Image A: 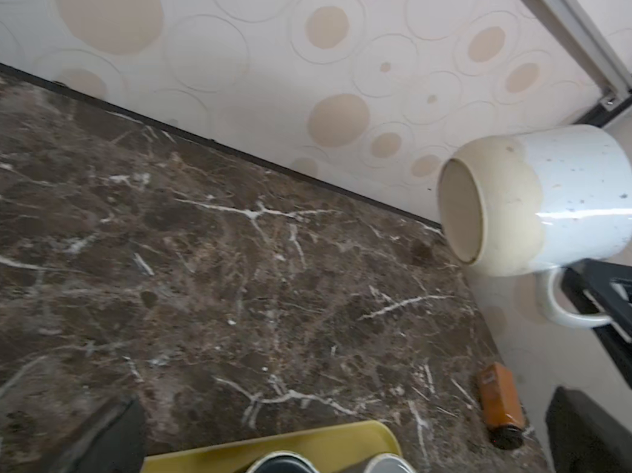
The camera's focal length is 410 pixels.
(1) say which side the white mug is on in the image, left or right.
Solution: Right.
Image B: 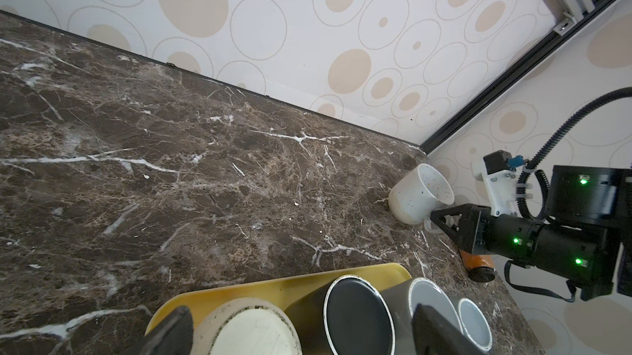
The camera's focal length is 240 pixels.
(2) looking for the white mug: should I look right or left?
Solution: Right.
